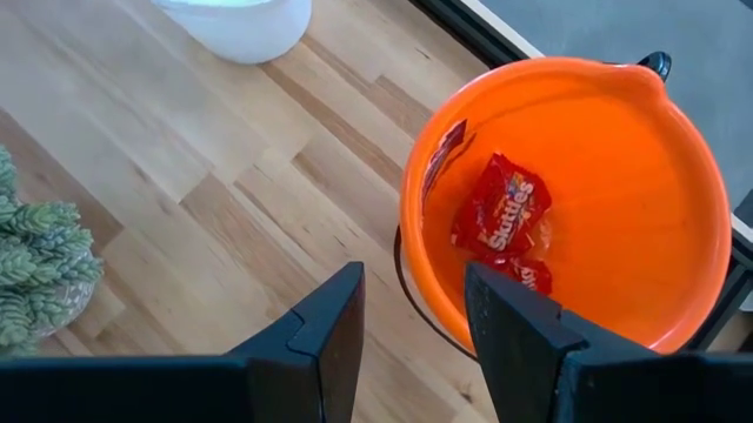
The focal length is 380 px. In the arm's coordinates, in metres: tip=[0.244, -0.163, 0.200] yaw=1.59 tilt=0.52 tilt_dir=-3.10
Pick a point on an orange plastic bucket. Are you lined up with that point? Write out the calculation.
Orange plastic bucket: pixel (579, 116)
Going straight down, the gripper lands at: (407, 275)
Error right in the picture: about 0.106 m
Error up in the picture: about 0.095 m
Picture right, in the arm's axes = (cos(yaw), sin(yaw)) = (cos(1.59), sin(1.59)) = (-0.019, 1.000)
Picture up, in the arm's axes = (-sin(yaw), cos(yaw)) = (-1.000, -0.019)
Move = error right * picture right + error up * picture up = 0.106 * (-0.019, 1.000) + 0.095 * (-1.000, -0.019) = (-0.097, 0.104) m
Target = tip + move = (0.244, -0.163) + (-0.097, 0.104) = (0.147, -0.059) m
Length of the move = sqrt((-0.097)^2 + 0.104^2) = 0.142 m
Lined up (within 0.02 m)? 0.142 >= 0.02, so no
